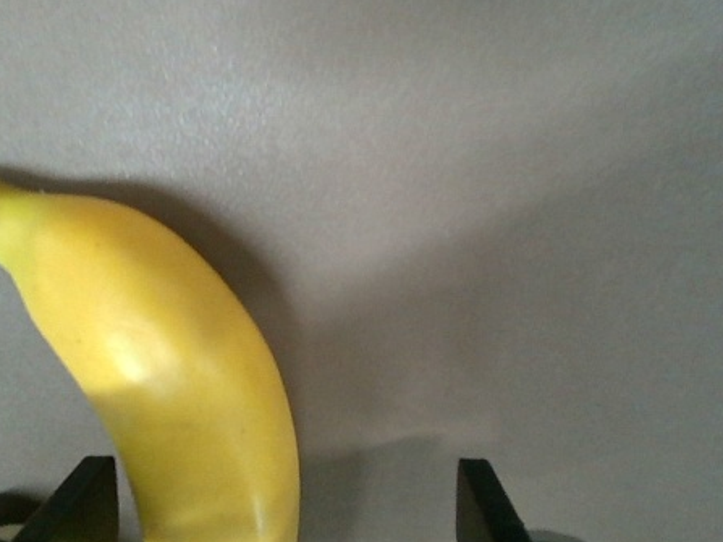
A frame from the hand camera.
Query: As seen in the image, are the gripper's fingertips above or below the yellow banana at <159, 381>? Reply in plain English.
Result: In the image, the gripper's fingertips are below the yellow banana at <159, 381>.
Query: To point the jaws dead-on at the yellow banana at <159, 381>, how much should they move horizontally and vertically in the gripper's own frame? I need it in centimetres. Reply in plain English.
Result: Needs 2.4 centimeters to the left and 4.0 centimeters up to point at the yellow banana at <159, 381>.
